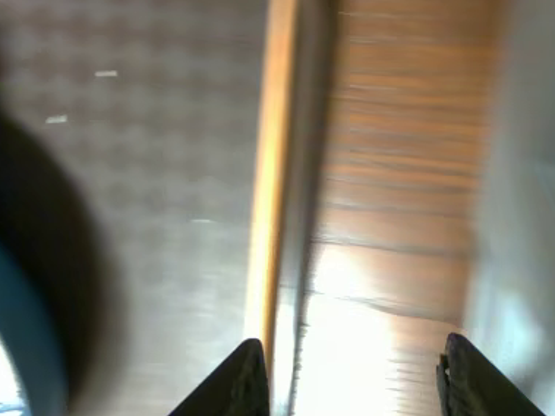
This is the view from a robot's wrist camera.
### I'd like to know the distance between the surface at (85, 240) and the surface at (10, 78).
~7.8 centimeters

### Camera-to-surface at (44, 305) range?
~25.3 centimeters

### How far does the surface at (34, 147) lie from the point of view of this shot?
~23.2 centimeters

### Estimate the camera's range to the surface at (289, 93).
~19.2 centimeters

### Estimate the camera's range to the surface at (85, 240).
~23.8 centimeters

